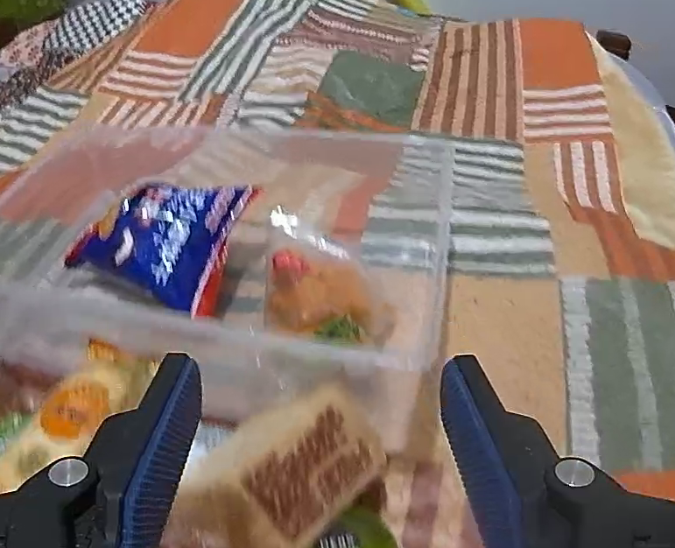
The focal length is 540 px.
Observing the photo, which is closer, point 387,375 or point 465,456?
point 465,456

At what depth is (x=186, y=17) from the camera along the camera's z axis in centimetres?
71.3

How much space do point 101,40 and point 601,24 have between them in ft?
4.61

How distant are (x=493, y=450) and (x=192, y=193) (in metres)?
0.26

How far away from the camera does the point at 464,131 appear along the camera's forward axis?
562 mm

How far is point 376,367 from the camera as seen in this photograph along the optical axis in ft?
0.64

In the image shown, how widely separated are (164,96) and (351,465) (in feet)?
1.86

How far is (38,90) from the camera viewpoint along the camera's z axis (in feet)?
2.03

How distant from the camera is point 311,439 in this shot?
0.590ft

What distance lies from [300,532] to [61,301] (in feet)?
0.47

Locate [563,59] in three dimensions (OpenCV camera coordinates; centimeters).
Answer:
(29.0, -26.7, 60.5)

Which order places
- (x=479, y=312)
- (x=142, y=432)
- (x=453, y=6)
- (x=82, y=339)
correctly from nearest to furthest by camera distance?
(x=142, y=432) < (x=82, y=339) < (x=479, y=312) < (x=453, y=6)

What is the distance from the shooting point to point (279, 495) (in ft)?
0.53

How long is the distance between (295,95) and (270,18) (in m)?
0.22

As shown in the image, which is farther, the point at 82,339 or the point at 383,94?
the point at 383,94

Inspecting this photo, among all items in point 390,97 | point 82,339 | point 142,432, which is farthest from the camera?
point 390,97

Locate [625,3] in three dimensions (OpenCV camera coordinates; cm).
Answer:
(88.7, -80.2, 132.2)

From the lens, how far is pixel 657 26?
53.03 inches

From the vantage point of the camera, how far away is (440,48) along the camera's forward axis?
0.66m

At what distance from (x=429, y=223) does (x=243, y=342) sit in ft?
0.62

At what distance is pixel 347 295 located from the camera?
0.26 metres

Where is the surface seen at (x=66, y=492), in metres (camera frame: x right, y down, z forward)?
(-0.040, 0.033, 0.069)

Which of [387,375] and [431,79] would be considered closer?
[387,375]
